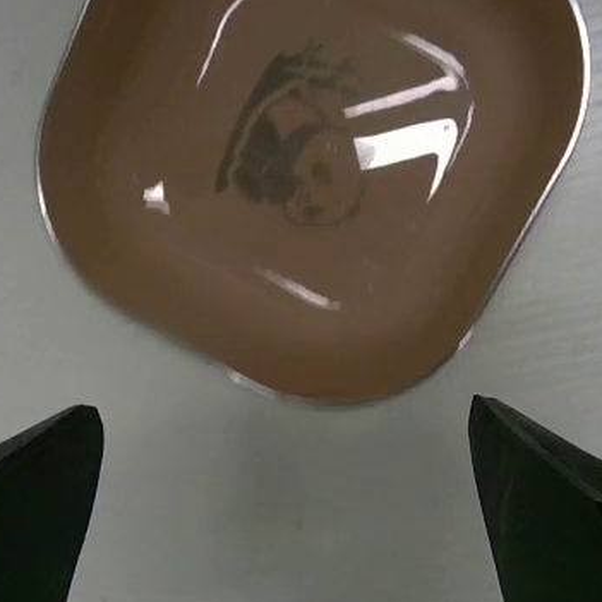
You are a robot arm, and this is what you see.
Measured sideways from the fingers, the position of the tan-pink plate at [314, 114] is 0.8 cm to the right.
Ignoring sideways offset, the tan-pink plate is ahead of the fingertips along the tool axis by 11.3 cm.
